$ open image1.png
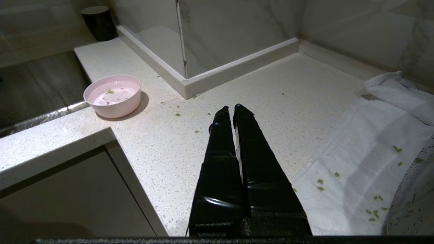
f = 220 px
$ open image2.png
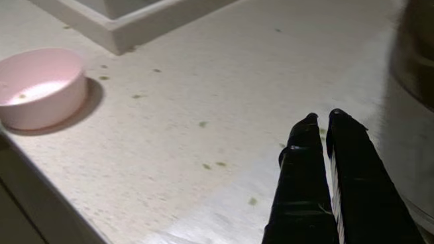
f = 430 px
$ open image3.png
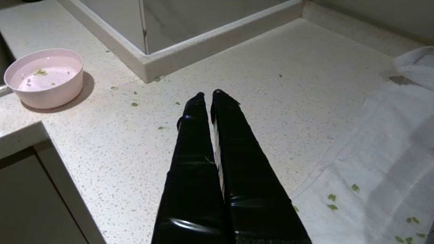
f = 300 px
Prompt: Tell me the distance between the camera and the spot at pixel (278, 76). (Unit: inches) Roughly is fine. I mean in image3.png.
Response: 21

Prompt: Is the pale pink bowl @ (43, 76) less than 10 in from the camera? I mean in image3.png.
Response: Nope.

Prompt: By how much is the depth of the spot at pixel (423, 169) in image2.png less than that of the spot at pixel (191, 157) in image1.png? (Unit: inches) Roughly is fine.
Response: 5

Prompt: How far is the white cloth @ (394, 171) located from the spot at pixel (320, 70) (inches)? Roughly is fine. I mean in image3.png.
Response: 9

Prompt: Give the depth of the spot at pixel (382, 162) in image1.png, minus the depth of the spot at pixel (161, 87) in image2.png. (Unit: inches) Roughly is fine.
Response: -8

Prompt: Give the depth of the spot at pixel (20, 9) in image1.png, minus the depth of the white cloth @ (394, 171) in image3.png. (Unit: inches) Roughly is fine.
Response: 13

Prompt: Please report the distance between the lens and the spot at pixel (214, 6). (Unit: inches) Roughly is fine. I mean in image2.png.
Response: 28

